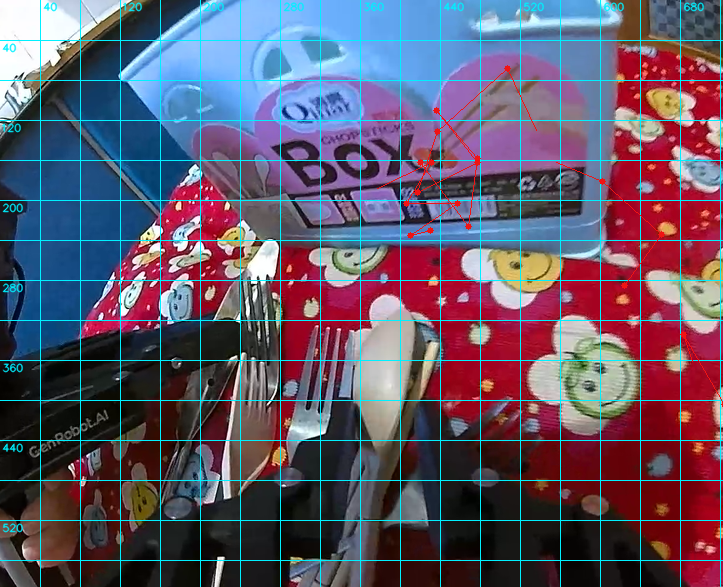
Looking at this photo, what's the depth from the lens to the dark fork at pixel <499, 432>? The dark fork at pixel <499, 432> sits 0.110 m from the camera.
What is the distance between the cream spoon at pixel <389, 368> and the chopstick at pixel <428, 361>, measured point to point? A string stretched from the cream spoon at pixel <389, 368> to the chopstick at pixel <428, 361> would measure 0.021 m.
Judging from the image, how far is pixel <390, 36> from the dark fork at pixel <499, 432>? The estimated distance from the dark fork at pixel <499, 432> to pixel <390, 36> is 0.127 m.
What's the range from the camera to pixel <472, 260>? As far as I can tell, pixel <472, 260> is 0.140 m from the camera.
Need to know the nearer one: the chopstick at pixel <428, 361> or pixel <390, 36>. In this photo, of the chopstick at pixel <428, 361> and pixel <390, 36>, the one closer to the camera is pixel <390, 36>.
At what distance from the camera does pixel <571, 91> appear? Pixel <571, 91> appears at a camera distance of 0.083 m.
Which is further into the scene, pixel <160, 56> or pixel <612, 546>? Of pixel <160, 56> and pixel <612, 546>, the more distant from the viewpoint is pixel <160, 56>.
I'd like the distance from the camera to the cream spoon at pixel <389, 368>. As far as I can tell, the cream spoon at pixel <389, 368> is 0.119 m from the camera.
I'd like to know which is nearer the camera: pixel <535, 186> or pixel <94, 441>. In the comparison between pixel <535, 186> and pixel <94, 441>, the closer to the camera is pixel <94, 441>.
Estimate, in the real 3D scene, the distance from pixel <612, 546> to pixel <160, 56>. Taking depth into account, pixel <612, 546> and pixel <160, 56> are 0.198 m apart.
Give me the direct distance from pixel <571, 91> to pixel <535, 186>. The straight-line distance between pixel <571, 91> and pixel <535, 186> is 0.040 m.
